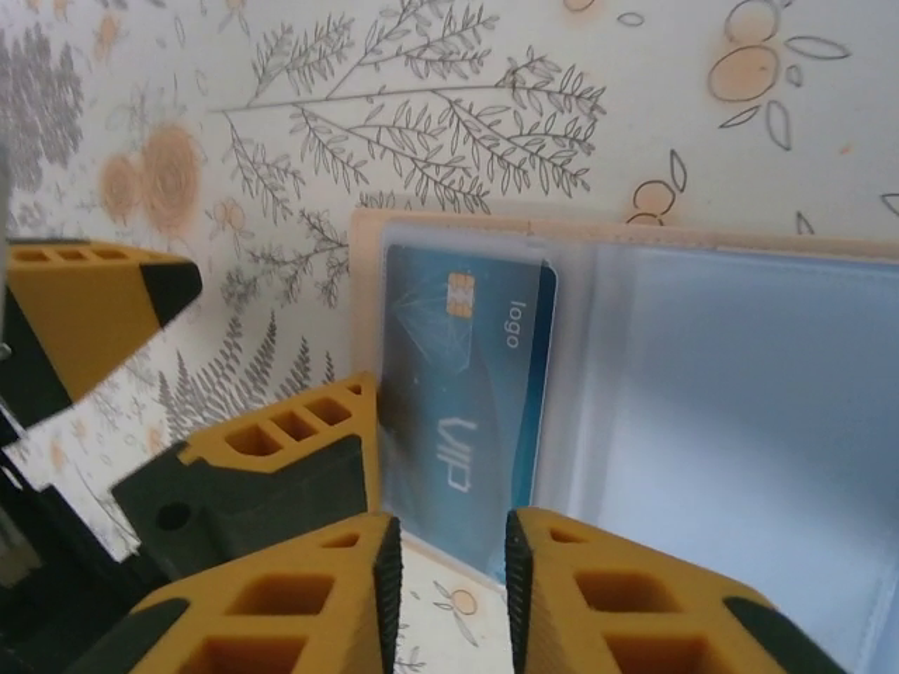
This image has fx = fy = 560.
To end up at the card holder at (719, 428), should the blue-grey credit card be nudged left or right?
right
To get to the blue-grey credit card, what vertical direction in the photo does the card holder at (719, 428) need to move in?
up
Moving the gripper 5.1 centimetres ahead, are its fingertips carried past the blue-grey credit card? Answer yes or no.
no
